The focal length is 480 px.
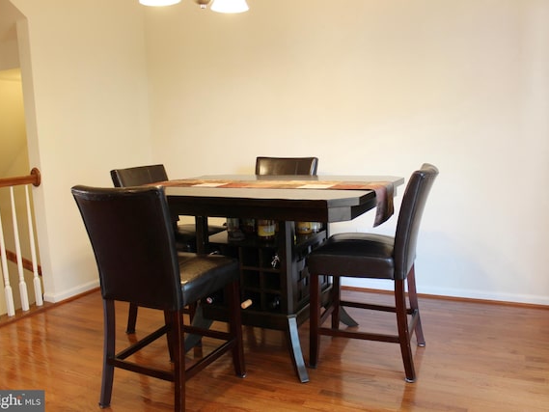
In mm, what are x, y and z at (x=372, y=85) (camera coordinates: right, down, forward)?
(670, -821, 3238)

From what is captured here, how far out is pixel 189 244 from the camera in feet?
9.09

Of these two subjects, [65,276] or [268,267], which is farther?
[65,276]

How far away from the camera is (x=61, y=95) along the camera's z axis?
11.1ft

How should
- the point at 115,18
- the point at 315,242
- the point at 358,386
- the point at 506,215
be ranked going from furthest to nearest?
the point at 115,18 → the point at 506,215 → the point at 315,242 → the point at 358,386

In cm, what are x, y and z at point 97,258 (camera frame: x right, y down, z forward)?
(-71, 21, 195)

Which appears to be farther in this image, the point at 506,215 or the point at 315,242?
the point at 506,215

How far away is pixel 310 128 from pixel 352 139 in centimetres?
34

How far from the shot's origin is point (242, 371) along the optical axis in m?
2.23

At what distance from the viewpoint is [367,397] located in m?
2.03

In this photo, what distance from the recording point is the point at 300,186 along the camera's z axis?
2.25 meters

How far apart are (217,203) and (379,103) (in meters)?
1.70

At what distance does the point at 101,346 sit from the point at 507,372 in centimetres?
207

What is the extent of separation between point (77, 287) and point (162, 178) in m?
1.15

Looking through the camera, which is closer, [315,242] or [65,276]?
[315,242]

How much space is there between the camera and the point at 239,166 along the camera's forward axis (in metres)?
3.82

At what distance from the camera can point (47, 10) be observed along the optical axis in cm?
326

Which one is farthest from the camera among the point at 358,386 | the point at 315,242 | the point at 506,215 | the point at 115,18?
the point at 115,18

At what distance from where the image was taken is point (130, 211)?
1.72 meters

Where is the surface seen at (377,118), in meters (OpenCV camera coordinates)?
(0.71, -0.60, 3.25)

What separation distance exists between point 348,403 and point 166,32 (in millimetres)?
3240

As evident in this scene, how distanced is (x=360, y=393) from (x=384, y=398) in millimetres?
106

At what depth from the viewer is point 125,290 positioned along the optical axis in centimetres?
190
